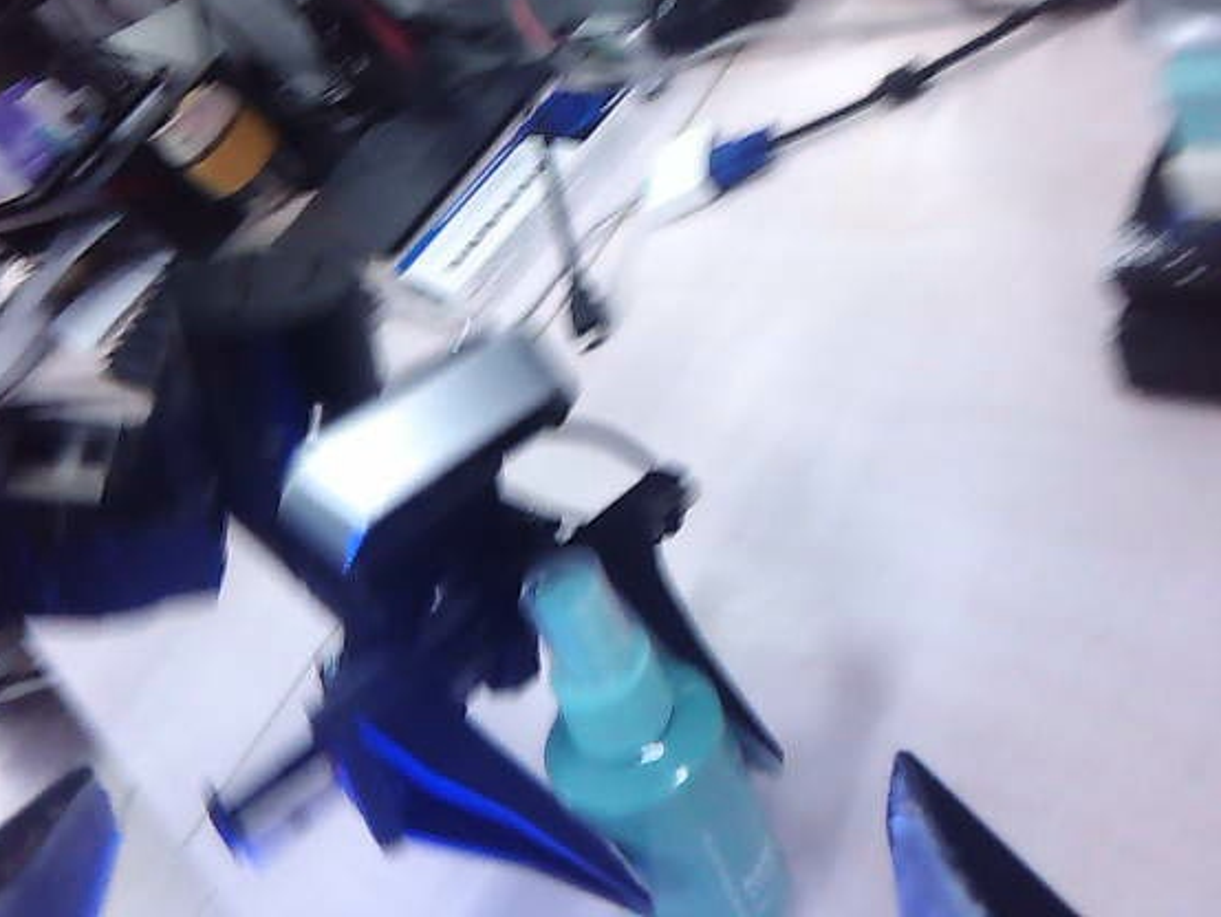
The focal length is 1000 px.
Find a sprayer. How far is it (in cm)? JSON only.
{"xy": [666, 785], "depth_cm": 24.1}
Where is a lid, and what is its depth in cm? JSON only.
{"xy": [585, 620], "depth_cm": 23.8}
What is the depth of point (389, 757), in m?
0.254
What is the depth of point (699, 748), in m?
0.245
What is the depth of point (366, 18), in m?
0.803
